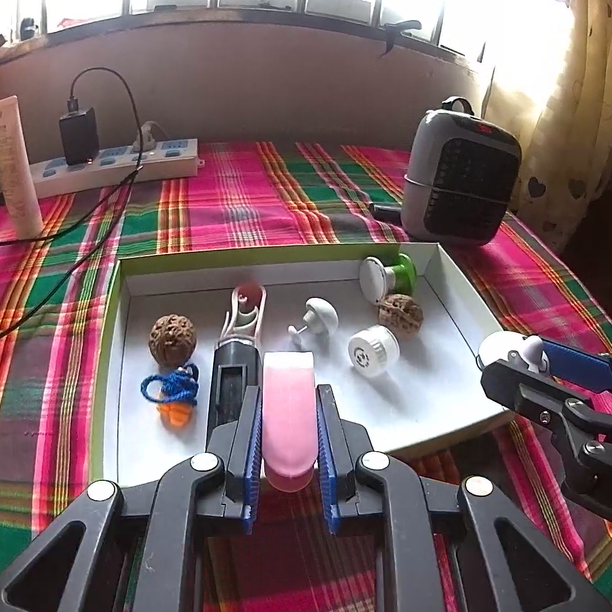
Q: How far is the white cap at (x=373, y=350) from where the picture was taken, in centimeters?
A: 18.3cm from the camera.
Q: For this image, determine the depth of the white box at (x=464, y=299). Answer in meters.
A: Its depth is about 0.227m.
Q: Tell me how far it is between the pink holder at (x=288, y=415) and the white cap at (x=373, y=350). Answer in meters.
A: approx 0.091m
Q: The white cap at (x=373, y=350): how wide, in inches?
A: Maybe 1.2in.
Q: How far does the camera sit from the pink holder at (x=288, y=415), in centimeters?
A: About 10.5cm.
